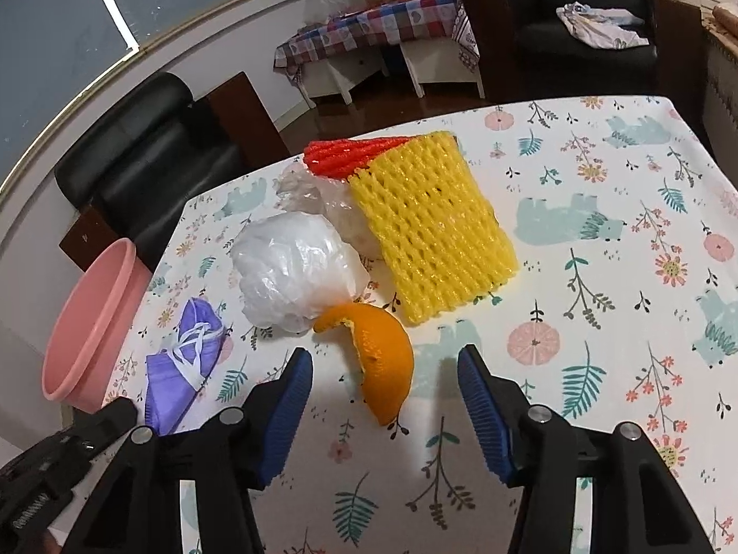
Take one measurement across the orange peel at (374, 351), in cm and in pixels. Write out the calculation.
Real size ≈ 4.8 cm
Opposite edges: (341, 303), (406, 397)
Size in the image = √((406 − 341)² + (397 − 303)²) = 114 px
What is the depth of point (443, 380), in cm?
13.0
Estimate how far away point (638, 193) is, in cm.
14.8
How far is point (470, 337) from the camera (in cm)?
13.8
